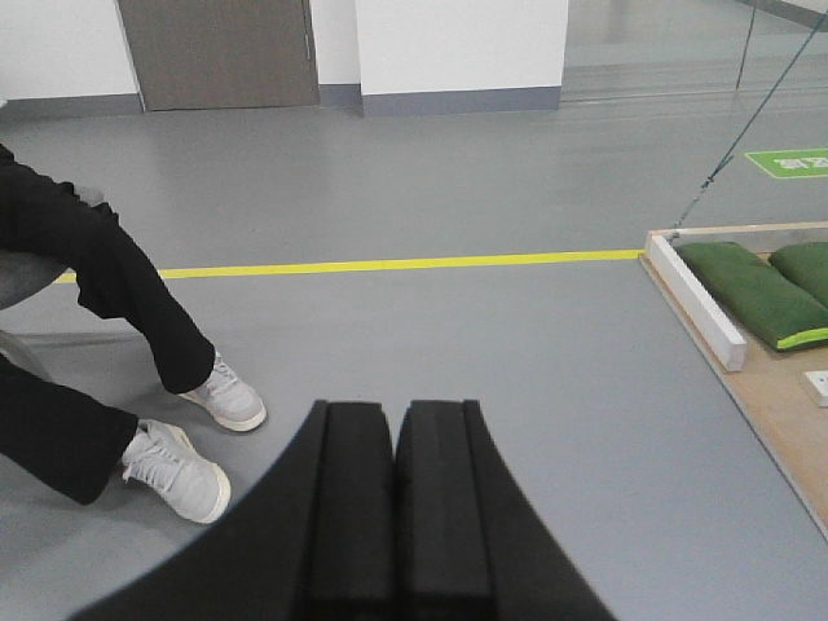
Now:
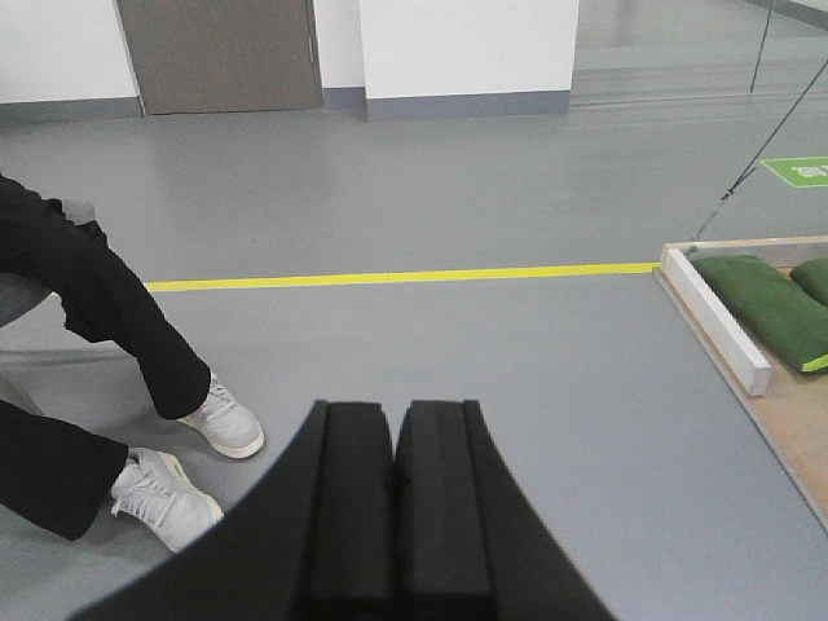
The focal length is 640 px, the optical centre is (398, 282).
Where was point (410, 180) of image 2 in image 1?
[405, 173]
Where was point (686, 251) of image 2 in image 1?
[669, 237]
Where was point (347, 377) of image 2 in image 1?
[345, 356]
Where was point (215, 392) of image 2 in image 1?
[219, 369]
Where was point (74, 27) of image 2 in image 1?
[75, 25]
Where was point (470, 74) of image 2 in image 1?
[463, 71]
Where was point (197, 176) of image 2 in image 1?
[197, 170]
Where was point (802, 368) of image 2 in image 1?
[777, 345]
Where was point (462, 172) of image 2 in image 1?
[456, 166]
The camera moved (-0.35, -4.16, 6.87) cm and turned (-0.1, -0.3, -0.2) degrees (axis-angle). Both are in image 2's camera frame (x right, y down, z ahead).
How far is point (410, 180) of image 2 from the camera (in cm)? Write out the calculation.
Match in image 1: (405, 173)
Lens distortion: small
Without the rotation = (405, 173) rotated by (0.1, 0.3, 0.2) degrees = (409, 172)
Disparity in y = 172 - 180 = -8 px, too small to triangulate
Depth: about 247.0 cm
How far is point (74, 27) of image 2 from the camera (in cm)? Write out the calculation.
Match in image 1: (75, 25)
Lens distortion: small
Without the rotation = (75, 25) rotated by (0.1, 0.3, 0.2) degrees = (80, 23)
Disparity in x = 80 - 74 = 6 px, too small to triangulate
Depth: about 310.0 cm
